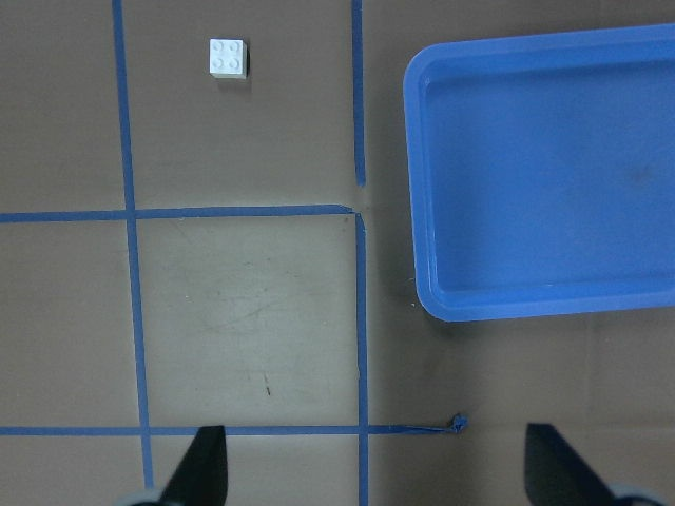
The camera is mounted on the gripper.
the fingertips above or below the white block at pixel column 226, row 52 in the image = Below.
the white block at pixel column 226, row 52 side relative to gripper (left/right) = Left.
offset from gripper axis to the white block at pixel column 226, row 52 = 13 cm to the left, 22 cm up.
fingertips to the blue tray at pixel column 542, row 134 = 19 cm to the right, 14 cm up, 35 cm forward.
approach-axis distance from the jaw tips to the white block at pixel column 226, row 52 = 34 cm.
